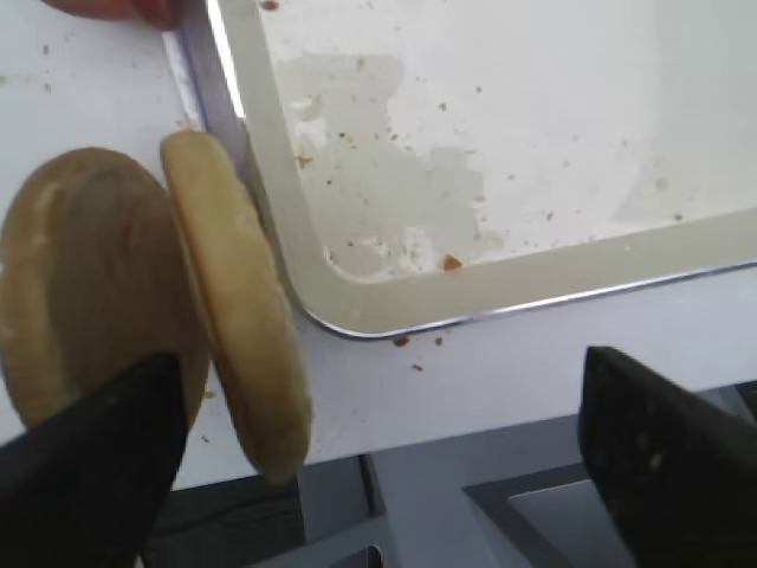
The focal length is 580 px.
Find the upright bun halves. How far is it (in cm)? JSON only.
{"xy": [243, 308], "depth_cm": 11.2}
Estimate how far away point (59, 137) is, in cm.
19.3
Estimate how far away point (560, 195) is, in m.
0.205
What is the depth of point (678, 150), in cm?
20.2
